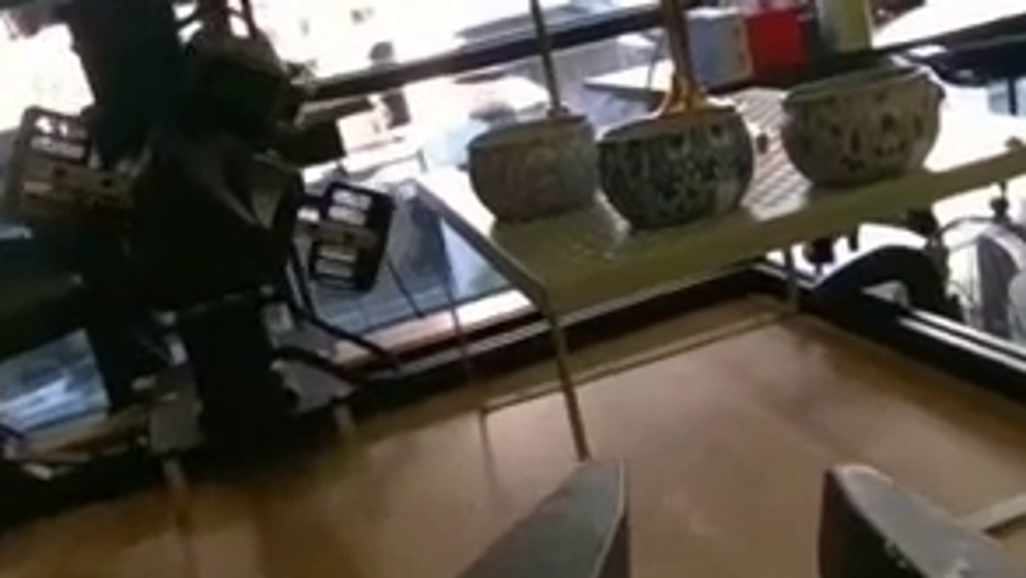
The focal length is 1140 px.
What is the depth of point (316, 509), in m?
0.624
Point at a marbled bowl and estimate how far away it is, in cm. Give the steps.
Location: (859, 131)
Edges: (782, 145), (939, 110)
Apparent size = √((939 − 782)² + (145 − 110)²) = 161 px
Actual size ≈ 6.1 cm
Distance = focal length × actual size / apparent size = 1140 × 6.1 / 161 = 43.2 cm
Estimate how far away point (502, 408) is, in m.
0.717
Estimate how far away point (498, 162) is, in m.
0.498
